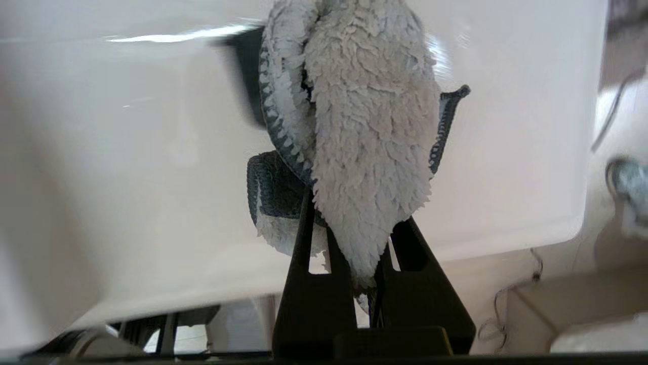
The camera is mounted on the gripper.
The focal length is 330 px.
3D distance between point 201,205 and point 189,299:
8.0 cm
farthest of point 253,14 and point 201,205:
point 201,205
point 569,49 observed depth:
21.1 cm
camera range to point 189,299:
25.3 cm
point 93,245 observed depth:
23.6 cm
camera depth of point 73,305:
22.2 cm
